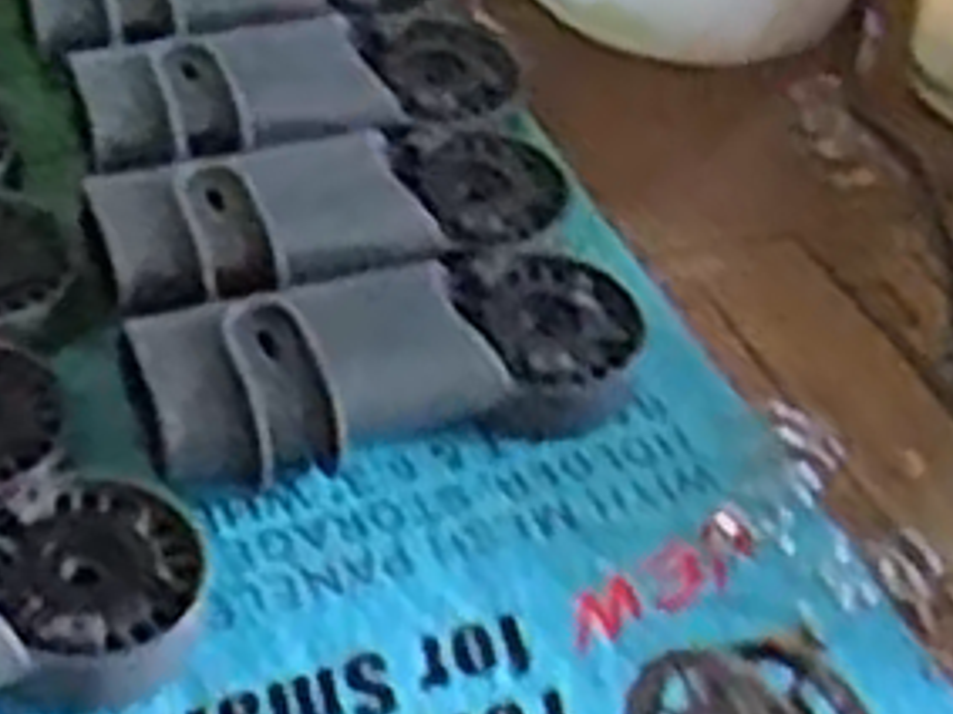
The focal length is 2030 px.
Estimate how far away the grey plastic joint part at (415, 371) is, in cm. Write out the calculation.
Edges: (134, 410), (644, 323)
Real span ≈ 15.6 cm
Span in pixels = √((644 − 134)² + (410 − 323)²) = 517 px
Distance from the camera = focal length × real span ÷ span in pixels = 2030 × 15.6 ÷ 517 = 61.3 cm
